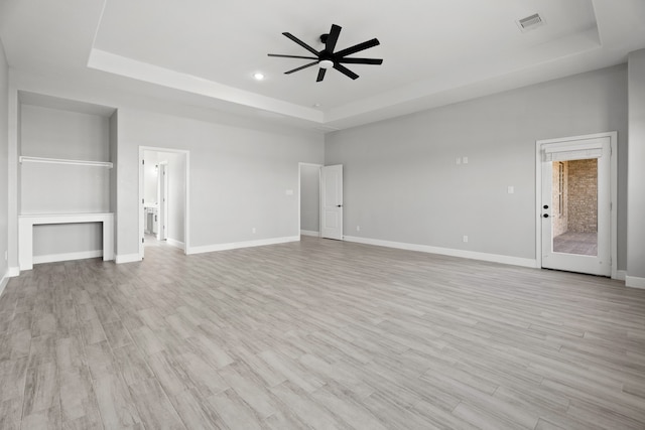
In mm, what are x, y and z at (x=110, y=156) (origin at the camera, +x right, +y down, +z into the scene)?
(-4145, -1142, 6066)

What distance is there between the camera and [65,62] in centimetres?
425

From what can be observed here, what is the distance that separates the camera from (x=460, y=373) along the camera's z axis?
207 cm

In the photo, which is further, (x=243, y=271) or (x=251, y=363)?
(x=243, y=271)

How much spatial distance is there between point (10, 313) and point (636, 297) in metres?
6.80

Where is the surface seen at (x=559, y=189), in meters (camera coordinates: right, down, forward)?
(3.78, -0.40, 4.94)

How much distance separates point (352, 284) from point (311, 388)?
7.69 feet

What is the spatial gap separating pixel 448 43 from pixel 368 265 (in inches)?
140

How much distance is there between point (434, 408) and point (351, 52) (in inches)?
147

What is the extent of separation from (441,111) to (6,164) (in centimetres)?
724

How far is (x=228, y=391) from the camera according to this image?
186 cm

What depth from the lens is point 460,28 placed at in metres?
3.89

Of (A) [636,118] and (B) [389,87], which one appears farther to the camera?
(B) [389,87]

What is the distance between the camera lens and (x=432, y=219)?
6539 mm

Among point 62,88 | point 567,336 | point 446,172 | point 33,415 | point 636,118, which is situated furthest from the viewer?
point 446,172

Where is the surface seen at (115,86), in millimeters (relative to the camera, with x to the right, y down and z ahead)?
(-3374, -2102, 5059)

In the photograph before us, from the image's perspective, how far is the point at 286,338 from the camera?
2.57m

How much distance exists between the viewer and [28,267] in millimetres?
4953

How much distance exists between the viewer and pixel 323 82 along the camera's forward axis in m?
5.55

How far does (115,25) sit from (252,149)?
3874 millimetres

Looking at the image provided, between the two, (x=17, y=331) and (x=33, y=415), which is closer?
(x=33, y=415)

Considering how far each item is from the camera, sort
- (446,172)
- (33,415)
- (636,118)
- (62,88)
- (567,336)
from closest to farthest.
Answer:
(33,415) → (567,336) → (636,118) → (62,88) → (446,172)

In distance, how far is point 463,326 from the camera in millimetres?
2807
